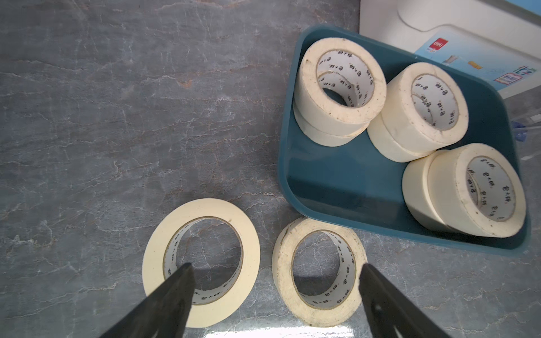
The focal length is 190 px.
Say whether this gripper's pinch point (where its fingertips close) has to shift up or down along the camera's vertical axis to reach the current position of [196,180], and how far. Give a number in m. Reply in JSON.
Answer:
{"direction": "up", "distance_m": 0.033}

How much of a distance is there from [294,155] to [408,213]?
201 millimetres

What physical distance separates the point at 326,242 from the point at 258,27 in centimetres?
34.7

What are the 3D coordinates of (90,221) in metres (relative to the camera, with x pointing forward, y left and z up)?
(0.214, 0.211, -0.059)

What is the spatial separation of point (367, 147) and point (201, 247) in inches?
11.04

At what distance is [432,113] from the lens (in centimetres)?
30.0

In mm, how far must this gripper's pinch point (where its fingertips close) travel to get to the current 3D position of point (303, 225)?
135

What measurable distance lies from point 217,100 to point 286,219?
7.48 inches

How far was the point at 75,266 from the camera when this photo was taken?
0.665 feet

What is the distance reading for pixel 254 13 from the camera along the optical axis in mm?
332

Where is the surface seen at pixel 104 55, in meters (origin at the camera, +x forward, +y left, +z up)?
(0.262, 0.238, 0.145)

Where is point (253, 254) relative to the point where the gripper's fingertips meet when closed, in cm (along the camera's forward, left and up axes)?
(11.1, 2.4, -4.0)

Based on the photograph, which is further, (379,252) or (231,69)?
(231,69)

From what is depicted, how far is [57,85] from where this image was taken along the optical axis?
240mm

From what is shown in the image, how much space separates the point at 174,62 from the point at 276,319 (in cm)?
35.7

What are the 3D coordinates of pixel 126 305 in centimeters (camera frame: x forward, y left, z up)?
(20.3, 16.1, -14.1)

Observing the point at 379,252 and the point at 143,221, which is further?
the point at 379,252

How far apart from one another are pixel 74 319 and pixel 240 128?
26.6 cm

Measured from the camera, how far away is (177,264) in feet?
0.727

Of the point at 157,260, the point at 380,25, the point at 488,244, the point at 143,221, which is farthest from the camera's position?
the point at 380,25

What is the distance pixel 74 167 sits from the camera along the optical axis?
8.79 inches

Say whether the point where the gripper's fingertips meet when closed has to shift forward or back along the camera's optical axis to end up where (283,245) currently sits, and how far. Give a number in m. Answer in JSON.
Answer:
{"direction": "forward", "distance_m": 0.120}

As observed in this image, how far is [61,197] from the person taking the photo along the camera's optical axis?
214mm

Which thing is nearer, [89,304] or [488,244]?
[89,304]

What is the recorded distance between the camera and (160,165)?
24.3cm

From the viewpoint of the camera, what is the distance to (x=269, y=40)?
325 millimetres

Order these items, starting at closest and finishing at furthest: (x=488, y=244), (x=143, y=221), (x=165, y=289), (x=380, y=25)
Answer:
(x=165, y=289), (x=143, y=221), (x=488, y=244), (x=380, y=25)
